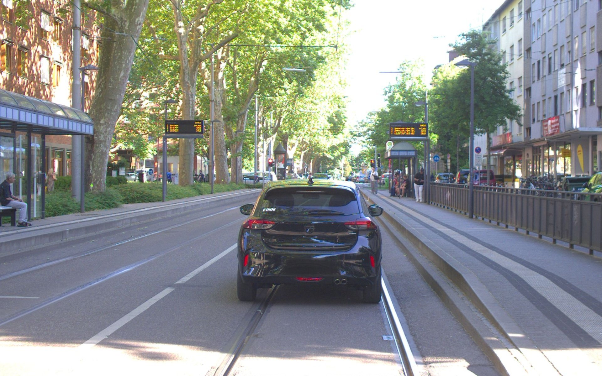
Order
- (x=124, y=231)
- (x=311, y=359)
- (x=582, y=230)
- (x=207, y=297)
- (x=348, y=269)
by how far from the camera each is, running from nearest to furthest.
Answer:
(x=311, y=359) < (x=348, y=269) < (x=207, y=297) < (x=582, y=230) < (x=124, y=231)

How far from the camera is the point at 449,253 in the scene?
16.2m

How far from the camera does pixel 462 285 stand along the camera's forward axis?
13.3m

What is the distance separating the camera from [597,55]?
5698 centimetres

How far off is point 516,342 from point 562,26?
60231 mm

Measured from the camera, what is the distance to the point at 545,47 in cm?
7299

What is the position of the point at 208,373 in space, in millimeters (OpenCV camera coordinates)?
(-694, 1437, 8196)

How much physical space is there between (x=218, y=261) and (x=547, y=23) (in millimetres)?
58260

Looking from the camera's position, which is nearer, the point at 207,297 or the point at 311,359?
the point at 311,359

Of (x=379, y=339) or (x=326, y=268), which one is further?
(x=326, y=268)

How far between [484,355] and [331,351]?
4.27ft

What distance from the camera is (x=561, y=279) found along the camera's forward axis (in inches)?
490

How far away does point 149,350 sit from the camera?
905 centimetres

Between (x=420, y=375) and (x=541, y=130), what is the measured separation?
67.9 meters

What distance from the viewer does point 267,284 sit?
38.4 feet

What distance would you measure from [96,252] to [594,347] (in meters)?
13.6

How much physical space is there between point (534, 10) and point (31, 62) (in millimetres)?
35504

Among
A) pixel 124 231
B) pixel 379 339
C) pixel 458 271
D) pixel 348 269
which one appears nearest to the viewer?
pixel 379 339

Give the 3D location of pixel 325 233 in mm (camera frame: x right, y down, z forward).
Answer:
(291, 536, 11782)

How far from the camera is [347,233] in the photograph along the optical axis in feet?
38.9

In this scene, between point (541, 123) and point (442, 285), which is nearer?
point (442, 285)

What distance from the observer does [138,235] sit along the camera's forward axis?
25.7 metres

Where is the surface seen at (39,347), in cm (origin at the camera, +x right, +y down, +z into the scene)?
(-223, 139, 924)
